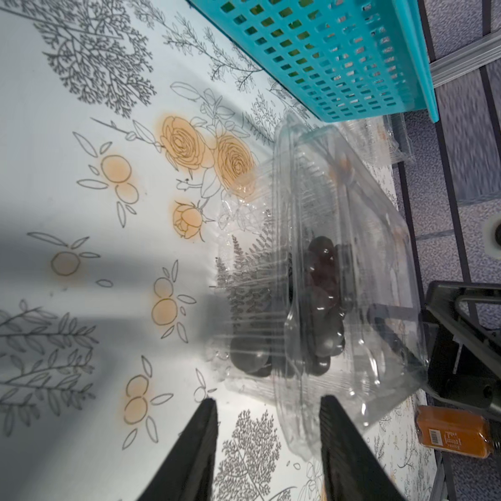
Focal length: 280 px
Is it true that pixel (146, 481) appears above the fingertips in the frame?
No.

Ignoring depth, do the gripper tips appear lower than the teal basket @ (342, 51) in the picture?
Yes.

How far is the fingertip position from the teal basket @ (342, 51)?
21.3cm.

